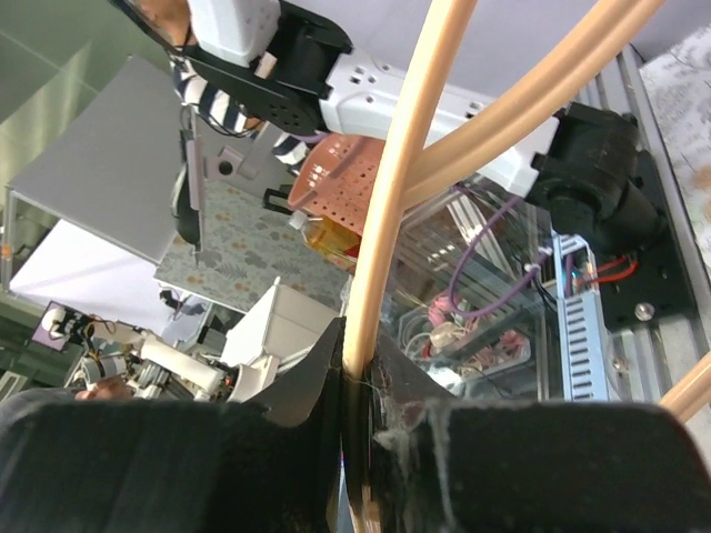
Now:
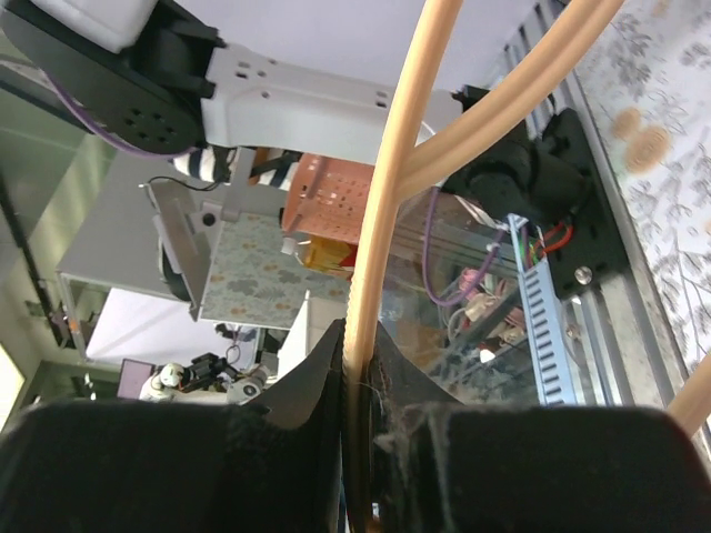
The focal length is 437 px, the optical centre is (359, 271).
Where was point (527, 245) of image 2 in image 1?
[570, 274]
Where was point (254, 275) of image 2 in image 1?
[220, 249]
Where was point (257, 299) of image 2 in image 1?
[217, 273]
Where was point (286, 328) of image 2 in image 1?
[240, 310]
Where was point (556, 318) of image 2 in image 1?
[599, 348]
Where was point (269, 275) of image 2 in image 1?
[235, 253]
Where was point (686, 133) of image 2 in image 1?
out of view
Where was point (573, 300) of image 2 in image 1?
[624, 334]
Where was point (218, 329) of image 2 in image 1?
[162, 295]
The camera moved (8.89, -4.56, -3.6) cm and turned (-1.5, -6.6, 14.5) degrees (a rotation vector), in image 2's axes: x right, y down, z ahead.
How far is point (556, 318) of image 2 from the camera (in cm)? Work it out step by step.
Same point in image 1: (599, 348)
Lens distortion: small
Without the rotation = (599, 348) rotated by (1.5, 6.6, -14.5) degrees = (680, 268)
Disparity in x = 680 − 556 = 124 px
Pixels from centre = 680 − 359 = 321 px
Depth = (focal length × move right − pixels from centre × move ahead) ÷ disparity = (437 × 8.89 − 321 × (-3.6)) ÷ 124 = (3884.93 − (-1155.6)) ÷ 124 = 5040.53 ÷ 124 = 40.6 cm
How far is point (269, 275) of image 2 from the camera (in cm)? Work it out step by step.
Same point in image 1: (235, 253)
Lens distortion: small
Without the rotation = (235, 253) rotated by (1.5, 6.6, -14.5) degrees = (285, 267)
Disparity in x = 285 − 269 = 16 px
Pixels from centre = 285 − 359 = -74 px
Depth = (focal length × move right − pixels from centre × move ahead) ÷ disparity = (437 × 8.89 − (-74) × (-3.6)) ÷ 16 = (3884.93 − 266.4) ÷ 16 = 3618.53 ÷ 16 = 226.2 cm
